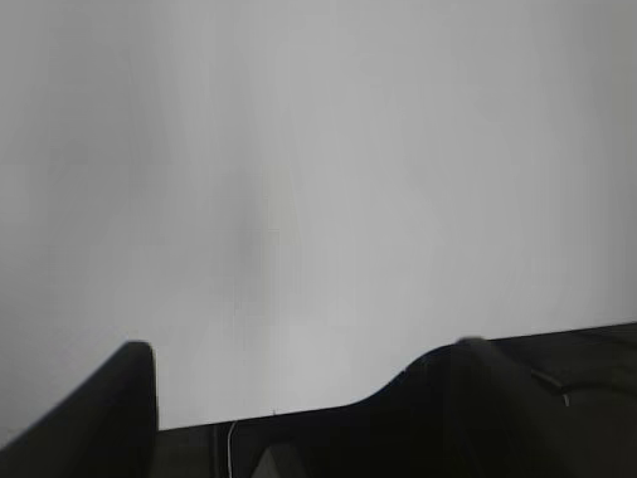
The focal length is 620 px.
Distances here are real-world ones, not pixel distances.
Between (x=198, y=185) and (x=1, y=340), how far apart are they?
0.122 metres

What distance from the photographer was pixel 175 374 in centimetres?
31.4

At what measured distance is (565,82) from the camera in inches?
13.59

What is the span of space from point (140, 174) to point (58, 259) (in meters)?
0.059

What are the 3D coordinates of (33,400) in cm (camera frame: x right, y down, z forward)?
(-14.0, 7.9, 30.4)

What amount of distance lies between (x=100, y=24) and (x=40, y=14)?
0.029 metres

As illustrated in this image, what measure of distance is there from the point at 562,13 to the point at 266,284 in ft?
0.724

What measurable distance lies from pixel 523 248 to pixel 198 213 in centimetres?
17.5

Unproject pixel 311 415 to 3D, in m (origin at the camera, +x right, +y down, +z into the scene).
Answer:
(-0.004, 0.091, 0.325)

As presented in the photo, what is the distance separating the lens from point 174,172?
0.315 m

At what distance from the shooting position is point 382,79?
33.0 cm

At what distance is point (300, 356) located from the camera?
1.062 feet

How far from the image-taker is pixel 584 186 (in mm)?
347

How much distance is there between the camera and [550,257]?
0.343 m

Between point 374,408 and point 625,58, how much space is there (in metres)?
0.236

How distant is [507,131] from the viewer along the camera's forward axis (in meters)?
0.340

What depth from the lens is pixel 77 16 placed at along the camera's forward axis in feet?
1.008

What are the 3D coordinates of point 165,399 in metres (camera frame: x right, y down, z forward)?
(-0.077, 0.080, 0.313)
